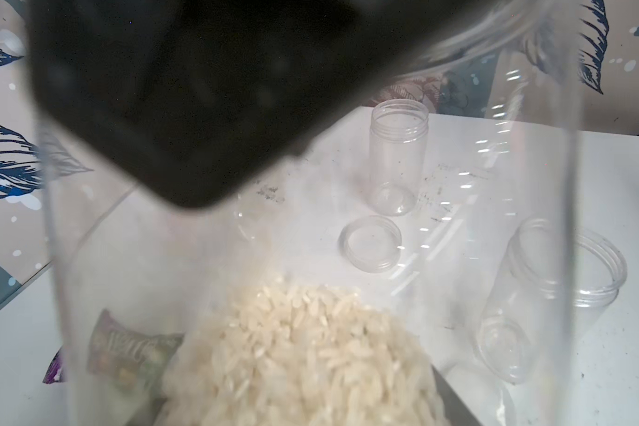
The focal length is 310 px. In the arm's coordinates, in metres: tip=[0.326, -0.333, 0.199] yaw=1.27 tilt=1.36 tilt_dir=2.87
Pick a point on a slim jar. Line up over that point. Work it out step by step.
Slim jar: pixel (402, 135)
Where the gripper would land: below the image
Gap right in the image ≈ 0.100 m
Gap up in the image ≈ 0.261 m
Image right, in the arm's axes = (cos(yaw), sin(yaw)) = (cos(1.27), sin(1.27)) = (0.296, 0.955)
Image up, in the arm's axes = (-sin(yaw), cos(yaw)) = (-0.955, 0.296)
Move = gap right × image right + gap up × image up = 0.100 × (0.296, 0.955) + 0.261 × (-0.955, 0.296) = (-0.220, 0.173) m
Goal = tip + move = (0.326, -0.333) + (-0.220, 0.173) = (0.106, -0.160) m
Distance to move = √((-0.220)² + 0.173²) = 0.280 m
Already lined up (within 0.02 m)? 0.280 ≥ 0.02, so no
